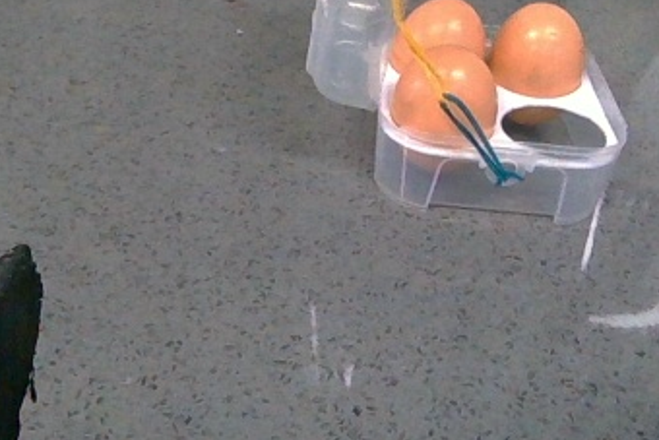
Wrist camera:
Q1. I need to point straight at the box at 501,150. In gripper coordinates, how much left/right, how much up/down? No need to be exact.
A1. The alignment correction needed for the box at 501,150 in the gripper's frame is 7 cm to the right and 9 cm down.

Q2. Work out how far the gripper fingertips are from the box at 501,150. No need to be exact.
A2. Straight-line range from the fingertips to the box at 501,150: 21 cm.

